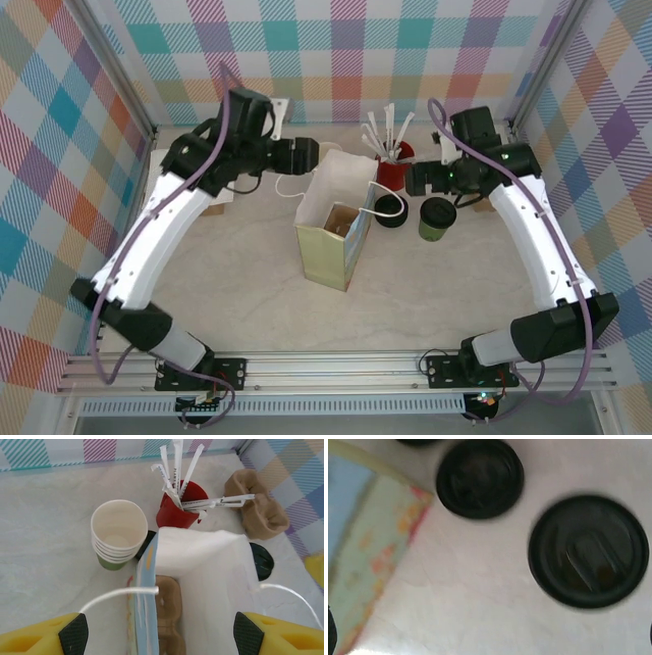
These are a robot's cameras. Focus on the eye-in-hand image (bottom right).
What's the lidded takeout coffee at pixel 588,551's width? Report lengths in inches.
3.3 inches
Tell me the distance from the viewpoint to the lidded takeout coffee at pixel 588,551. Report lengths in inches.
9.1 inches
